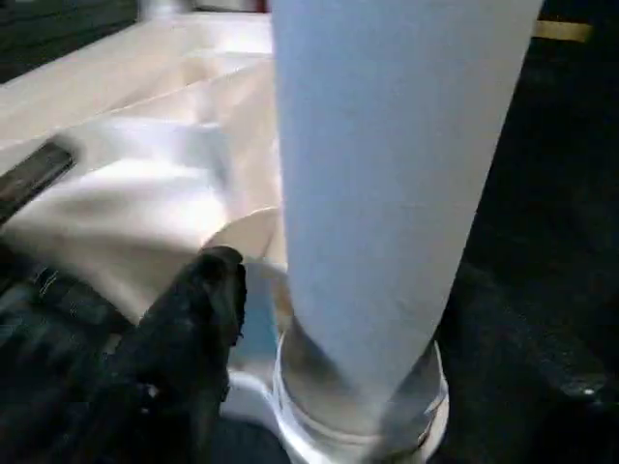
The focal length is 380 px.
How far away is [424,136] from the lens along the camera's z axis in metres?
0.055

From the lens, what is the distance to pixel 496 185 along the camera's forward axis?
11.25 inches

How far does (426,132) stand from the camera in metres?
0.055

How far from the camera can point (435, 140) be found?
0.056 meters

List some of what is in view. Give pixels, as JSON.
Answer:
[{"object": "upright white round tapered leg", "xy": [388, 174]}]
